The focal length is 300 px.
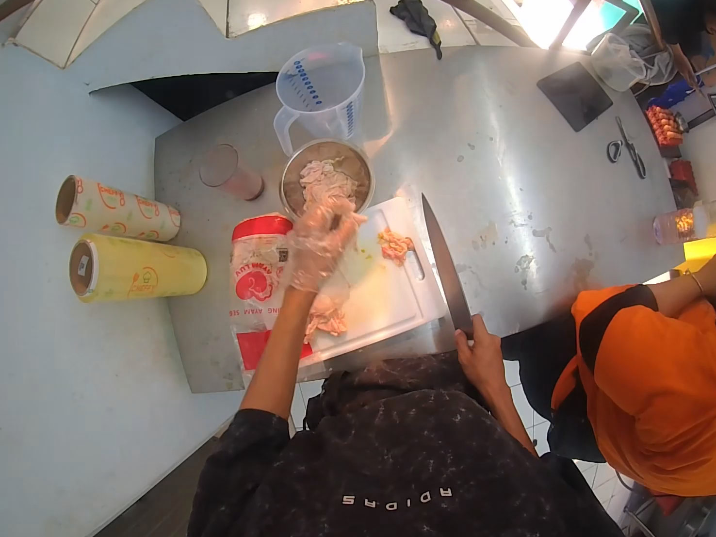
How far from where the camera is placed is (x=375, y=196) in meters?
0.588

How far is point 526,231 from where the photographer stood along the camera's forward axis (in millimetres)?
555

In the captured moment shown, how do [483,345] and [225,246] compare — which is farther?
[225,246]

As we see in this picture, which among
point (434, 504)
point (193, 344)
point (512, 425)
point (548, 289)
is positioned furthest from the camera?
point (193, 344)

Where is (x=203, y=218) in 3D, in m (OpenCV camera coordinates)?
(-0.357, -0.119, 0.617)

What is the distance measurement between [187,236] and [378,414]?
0.575 m

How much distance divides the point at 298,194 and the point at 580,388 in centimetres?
66.3

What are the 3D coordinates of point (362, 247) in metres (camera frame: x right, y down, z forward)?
(0.008, -0.039, 0.571)

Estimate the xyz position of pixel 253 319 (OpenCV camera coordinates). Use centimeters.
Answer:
(-19.7, 9.5, 53.3)

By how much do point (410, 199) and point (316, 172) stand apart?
0.641 ft

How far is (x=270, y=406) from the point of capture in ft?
1.094

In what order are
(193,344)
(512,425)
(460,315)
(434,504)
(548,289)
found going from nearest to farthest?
1. (434,504)
2. (512,425)
3. (460,315)
4. (548,289)
5. (193,344)

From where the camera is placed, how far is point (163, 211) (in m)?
0.555

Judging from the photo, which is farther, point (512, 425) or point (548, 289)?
point (548, 289)

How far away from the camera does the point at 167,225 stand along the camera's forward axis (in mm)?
574

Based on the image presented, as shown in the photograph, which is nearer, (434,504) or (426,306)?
(434,504)

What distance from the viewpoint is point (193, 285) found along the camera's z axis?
57.4 cm

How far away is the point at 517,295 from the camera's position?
55.1 centimetres

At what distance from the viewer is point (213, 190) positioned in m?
0.615

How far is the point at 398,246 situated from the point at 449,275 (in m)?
0.137

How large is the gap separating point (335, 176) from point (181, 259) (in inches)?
13.85

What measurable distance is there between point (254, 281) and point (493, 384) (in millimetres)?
457

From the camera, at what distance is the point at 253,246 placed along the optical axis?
1.802ft
